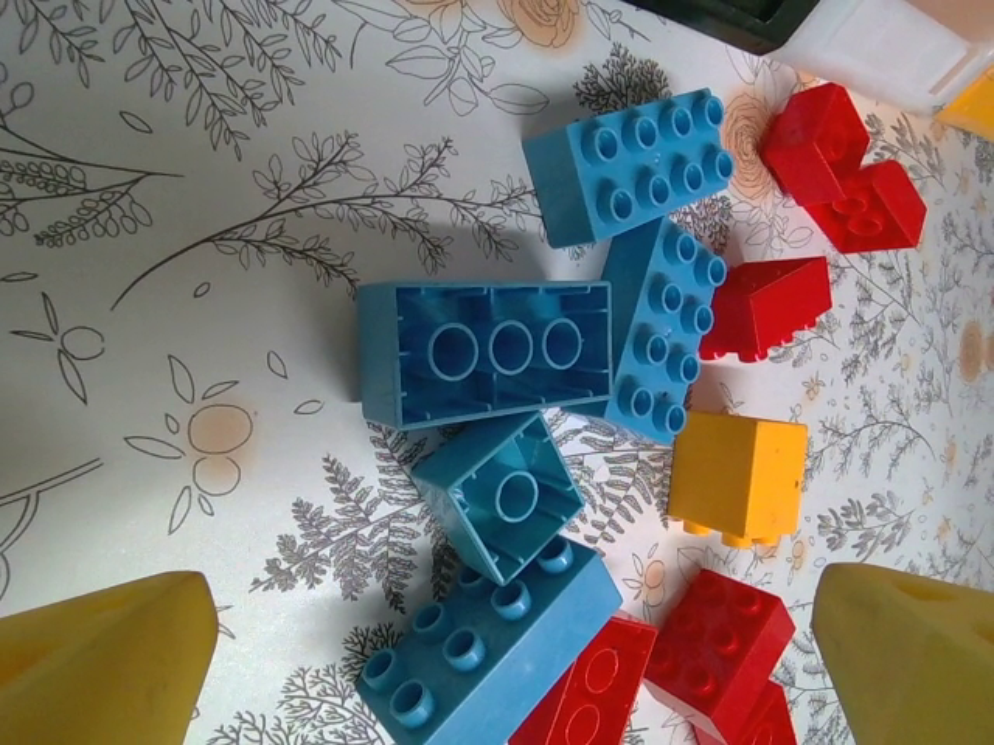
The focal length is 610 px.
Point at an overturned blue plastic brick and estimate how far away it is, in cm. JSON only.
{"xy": [485, 351], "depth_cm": 14.2}
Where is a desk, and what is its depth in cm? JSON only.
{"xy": [188, 311], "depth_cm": 12.5}
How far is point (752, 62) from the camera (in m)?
0.23
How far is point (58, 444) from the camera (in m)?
0.11
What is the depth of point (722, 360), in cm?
23.1
